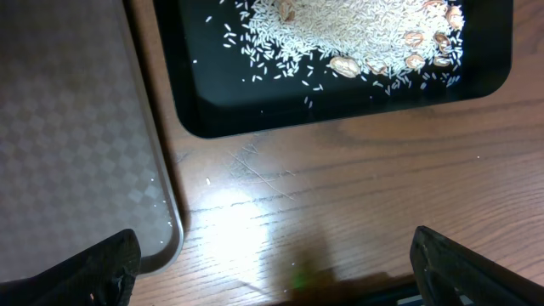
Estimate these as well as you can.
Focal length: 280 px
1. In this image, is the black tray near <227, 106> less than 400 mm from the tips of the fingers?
yes
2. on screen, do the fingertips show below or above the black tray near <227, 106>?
below
